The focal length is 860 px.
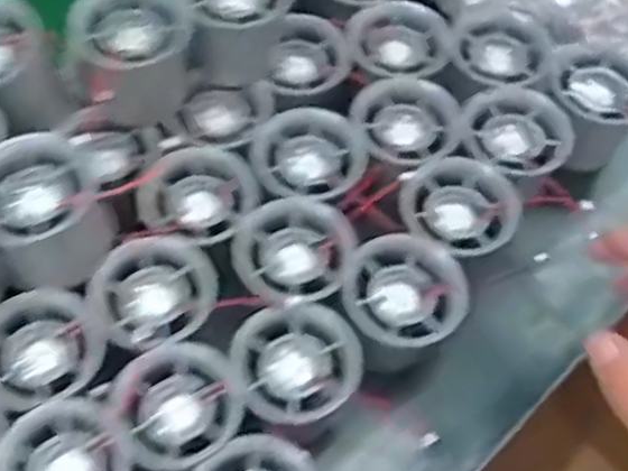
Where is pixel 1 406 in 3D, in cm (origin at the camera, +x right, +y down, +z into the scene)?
(-14.0, 7.6, 37.4)

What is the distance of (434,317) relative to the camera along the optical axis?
0.417 metres

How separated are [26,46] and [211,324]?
0.167 metres

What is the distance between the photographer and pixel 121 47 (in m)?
0.424

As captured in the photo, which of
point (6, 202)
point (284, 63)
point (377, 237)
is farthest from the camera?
point (284, 63)

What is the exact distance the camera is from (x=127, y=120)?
44.8 centimetres

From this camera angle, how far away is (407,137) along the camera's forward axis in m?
0.471

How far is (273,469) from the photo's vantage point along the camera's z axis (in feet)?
1.238

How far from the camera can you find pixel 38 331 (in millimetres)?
398

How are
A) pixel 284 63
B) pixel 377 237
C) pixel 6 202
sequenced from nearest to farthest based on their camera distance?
pixel 6 202, pixel 377 237, pixel 284 63

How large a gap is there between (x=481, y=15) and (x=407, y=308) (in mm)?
190

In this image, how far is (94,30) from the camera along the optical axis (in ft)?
1.391

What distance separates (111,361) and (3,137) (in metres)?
0.117

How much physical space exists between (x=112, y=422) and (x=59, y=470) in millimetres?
30

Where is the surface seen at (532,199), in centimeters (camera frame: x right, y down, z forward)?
(11.4, -2.0, 46.7)

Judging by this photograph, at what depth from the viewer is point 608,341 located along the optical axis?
353 millimetres

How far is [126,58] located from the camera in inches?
16.76

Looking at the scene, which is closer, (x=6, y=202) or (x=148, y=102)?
(x=6, y=202)

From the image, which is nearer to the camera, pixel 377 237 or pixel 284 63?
pixel 377 237

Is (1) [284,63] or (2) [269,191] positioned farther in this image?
(1) [284,63]

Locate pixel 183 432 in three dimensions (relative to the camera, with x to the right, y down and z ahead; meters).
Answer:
(-0.059, 0.088, 0.382)

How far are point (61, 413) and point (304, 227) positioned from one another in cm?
14.8

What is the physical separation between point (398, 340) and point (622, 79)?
21.7 cm
